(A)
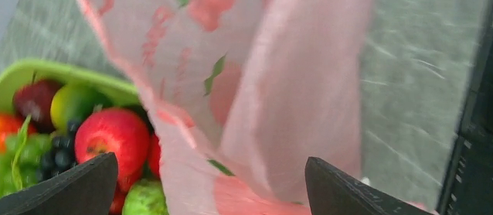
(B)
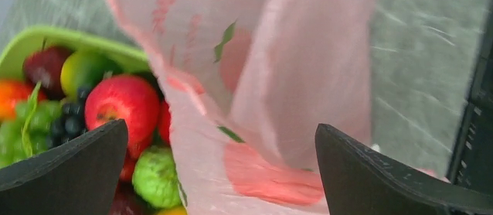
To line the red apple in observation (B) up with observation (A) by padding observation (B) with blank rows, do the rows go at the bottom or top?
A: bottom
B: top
B
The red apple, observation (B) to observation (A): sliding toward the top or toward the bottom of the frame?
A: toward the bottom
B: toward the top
A
